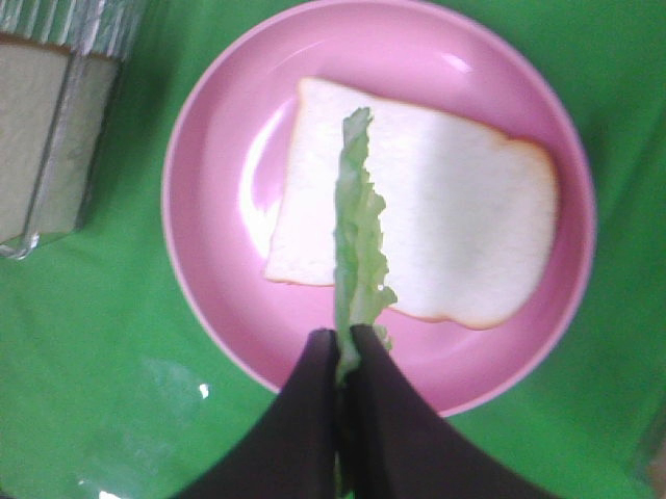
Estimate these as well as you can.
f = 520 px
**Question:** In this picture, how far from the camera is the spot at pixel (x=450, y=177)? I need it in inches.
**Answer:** That's 9.5 in.

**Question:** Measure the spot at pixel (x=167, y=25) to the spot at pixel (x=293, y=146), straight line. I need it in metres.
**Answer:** Roughly 0.105 m.

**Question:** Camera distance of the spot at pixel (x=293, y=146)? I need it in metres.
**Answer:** The camera is 0.256 m from the spot at pixel (x=293, y=146).

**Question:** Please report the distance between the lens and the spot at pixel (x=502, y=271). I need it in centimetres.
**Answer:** Somewhere near 24.3 cm.

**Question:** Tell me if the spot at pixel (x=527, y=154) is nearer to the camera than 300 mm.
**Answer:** yes

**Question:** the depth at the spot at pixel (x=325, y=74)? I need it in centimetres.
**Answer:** Somewhere near 26.5 cm.

